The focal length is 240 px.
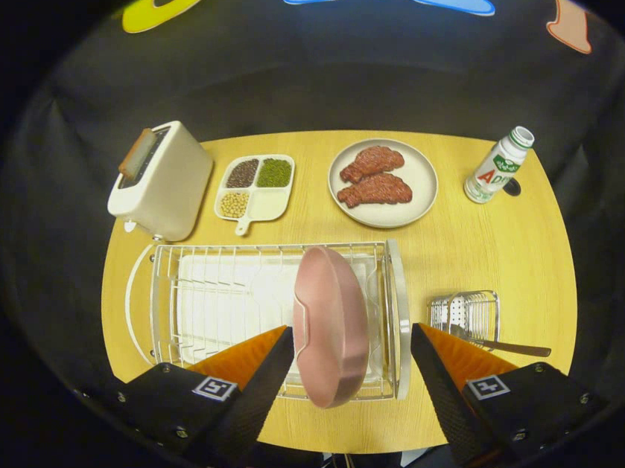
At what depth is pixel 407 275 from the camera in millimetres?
355

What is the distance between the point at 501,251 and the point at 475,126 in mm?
339

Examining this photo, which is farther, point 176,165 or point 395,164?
point 395,164

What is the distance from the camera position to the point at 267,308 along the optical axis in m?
0.367

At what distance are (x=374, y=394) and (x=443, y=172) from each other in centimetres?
47.7

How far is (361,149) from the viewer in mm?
447

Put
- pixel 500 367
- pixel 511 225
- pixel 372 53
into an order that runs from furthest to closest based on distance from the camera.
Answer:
pixel 511 225
pixel 372 53
pixel 500 367

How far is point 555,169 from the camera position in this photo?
18.34 inches

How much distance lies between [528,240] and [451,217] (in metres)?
0.178

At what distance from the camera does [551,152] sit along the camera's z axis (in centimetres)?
40.6

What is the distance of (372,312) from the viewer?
1.100 ft

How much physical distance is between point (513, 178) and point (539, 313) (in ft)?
1.097

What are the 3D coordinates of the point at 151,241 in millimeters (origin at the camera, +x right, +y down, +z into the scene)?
(-363, 19, 458)

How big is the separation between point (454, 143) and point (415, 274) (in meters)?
0.359

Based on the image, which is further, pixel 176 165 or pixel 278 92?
pixel 278 92

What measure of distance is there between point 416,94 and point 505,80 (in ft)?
0.668

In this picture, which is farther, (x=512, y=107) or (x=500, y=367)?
(x=512, y=107)

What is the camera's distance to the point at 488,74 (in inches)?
10.61

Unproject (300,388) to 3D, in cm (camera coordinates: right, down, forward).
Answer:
(-3.2, 27.1, 30.4)

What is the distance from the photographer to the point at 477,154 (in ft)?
1.407

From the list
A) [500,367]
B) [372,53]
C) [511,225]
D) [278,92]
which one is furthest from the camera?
[278,92]

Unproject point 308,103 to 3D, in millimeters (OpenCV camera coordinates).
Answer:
(-22, -312, 446)

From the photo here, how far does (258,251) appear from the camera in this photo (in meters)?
0.407
